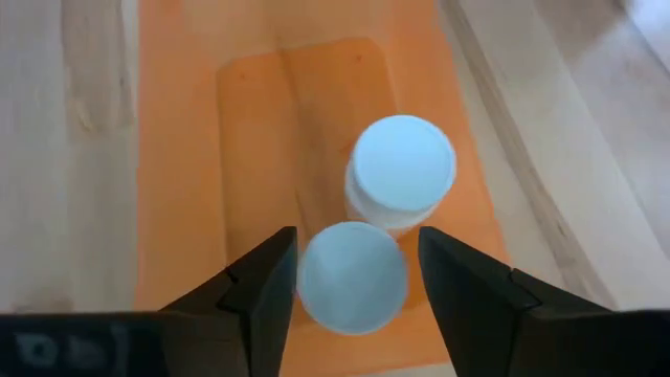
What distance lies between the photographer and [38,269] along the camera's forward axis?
0.618 feet

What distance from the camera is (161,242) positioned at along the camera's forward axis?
0.19 m

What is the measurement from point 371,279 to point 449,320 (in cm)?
3.0

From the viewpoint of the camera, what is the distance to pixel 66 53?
225 millimetres

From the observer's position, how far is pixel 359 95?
20.6cm

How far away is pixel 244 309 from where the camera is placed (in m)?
0.06

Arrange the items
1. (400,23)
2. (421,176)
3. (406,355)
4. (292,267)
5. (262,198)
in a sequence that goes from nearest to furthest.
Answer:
(292,267) < (421,176) < (406,355) < (262,198) < (400,23)

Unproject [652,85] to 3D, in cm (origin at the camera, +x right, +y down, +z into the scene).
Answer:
(18.8, -6.0, 19.8)

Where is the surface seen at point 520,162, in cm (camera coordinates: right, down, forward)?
(10.6, -1.4, 19.1)

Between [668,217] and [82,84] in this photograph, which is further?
[82,84]

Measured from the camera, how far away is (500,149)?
0.19 m

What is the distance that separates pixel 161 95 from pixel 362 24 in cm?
13.6

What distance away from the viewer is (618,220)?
0.18 m

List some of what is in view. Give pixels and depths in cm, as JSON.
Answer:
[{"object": "bottle", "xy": [353, 276], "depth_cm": 11.0}]

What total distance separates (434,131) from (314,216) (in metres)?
0.09

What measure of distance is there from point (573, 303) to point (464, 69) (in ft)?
0.58

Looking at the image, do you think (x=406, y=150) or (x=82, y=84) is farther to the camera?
(x=82, y=84)

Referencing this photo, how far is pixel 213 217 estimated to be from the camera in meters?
0.19
